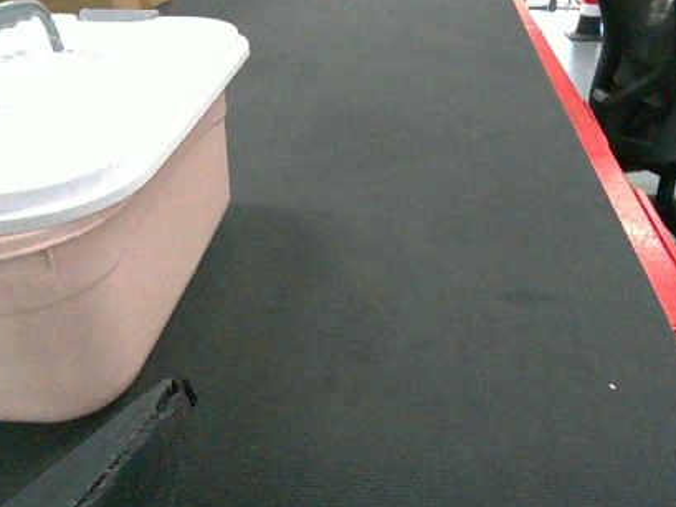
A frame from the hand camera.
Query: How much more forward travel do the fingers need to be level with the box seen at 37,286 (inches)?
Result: That'd be 7.0 inches.
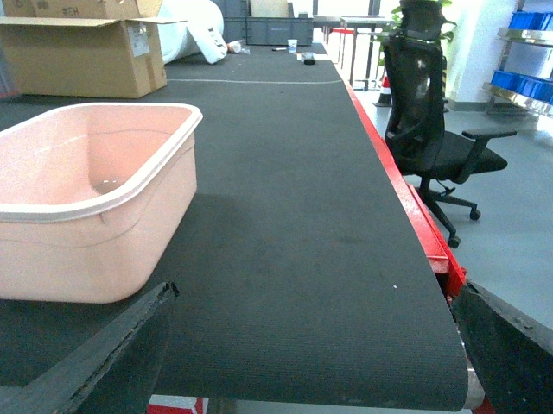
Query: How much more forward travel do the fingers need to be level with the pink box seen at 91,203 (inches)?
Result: That'd be 6.8 inches.
